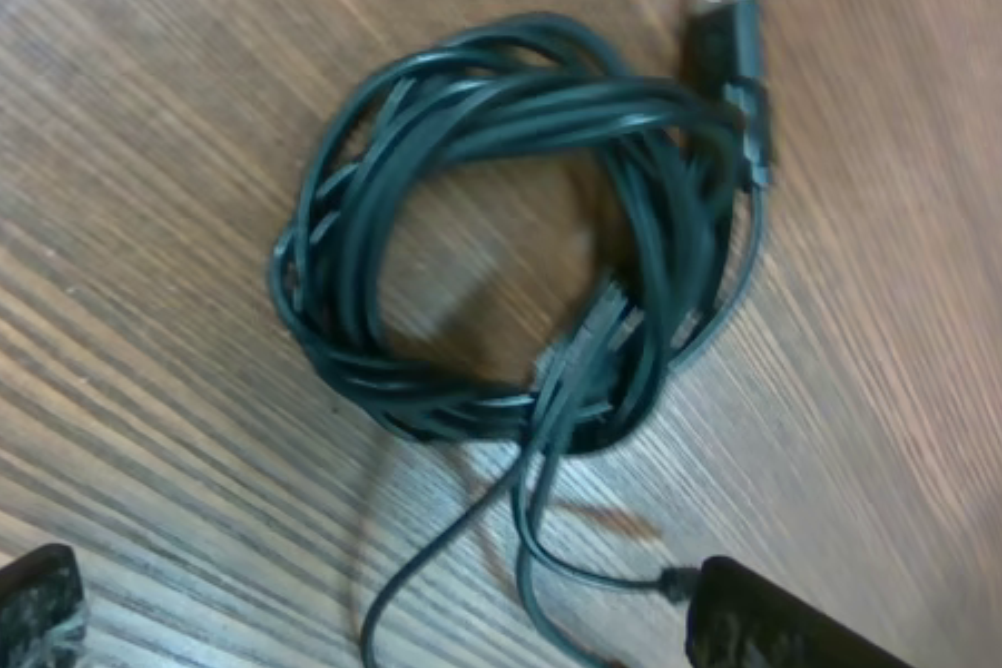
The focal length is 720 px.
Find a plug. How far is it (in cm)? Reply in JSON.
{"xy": [722, 63], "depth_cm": 15.1}
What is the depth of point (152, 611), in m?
0.168
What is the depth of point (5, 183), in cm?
12.3
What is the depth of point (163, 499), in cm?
15.7
